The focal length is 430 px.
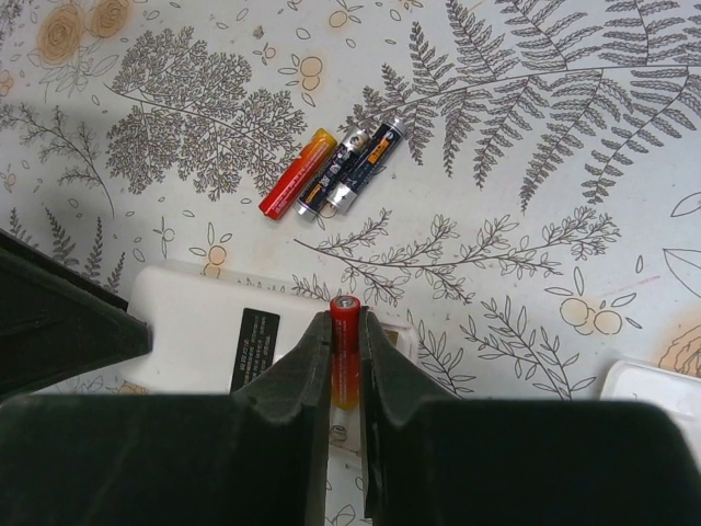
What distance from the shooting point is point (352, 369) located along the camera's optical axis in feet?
0.489

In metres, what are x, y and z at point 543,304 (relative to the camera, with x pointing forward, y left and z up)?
(0.150, -0.067, -0.013)

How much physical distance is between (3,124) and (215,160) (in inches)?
6.68

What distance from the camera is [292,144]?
192 millimetres

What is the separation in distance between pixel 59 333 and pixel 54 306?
0.011 meters

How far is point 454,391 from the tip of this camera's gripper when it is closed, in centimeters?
4.7

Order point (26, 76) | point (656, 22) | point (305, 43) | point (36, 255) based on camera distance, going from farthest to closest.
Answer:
point (26, 76) > point (305, 43) > point (36, 255) > point (656, 22)

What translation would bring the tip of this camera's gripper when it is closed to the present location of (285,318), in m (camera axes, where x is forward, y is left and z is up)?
(0.014, 0.023, 0.000)

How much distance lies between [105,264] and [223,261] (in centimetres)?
7.5

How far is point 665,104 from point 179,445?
17.7 centimetres

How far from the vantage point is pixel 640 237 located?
14.2 centimetres

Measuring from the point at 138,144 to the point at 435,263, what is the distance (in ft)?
0.554

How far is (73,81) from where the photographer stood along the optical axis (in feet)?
0.818

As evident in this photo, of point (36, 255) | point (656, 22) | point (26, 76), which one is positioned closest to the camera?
point (656, 22)

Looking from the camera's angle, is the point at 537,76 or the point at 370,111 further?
the point at 370,111

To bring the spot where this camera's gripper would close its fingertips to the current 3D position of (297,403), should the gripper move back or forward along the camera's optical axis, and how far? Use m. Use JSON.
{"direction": "back", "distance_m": 0.074}

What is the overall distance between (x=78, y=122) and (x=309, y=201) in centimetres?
16.5

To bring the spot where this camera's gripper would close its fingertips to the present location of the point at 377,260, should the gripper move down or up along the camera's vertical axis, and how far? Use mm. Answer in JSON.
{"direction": "up", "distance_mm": 22}

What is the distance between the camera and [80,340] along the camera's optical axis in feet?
0.535

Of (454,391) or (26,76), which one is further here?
(26,76)

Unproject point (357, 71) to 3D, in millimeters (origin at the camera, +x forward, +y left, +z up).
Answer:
(185, -3, 85)

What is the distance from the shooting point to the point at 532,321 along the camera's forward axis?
15.0 cm

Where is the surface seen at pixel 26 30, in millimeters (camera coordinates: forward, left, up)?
(271, 206, 151)

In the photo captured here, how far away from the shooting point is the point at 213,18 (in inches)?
8.56

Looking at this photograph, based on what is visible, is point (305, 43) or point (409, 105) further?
point (305, 43)

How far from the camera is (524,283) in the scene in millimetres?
153

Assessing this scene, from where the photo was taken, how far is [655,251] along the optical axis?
0.458ft
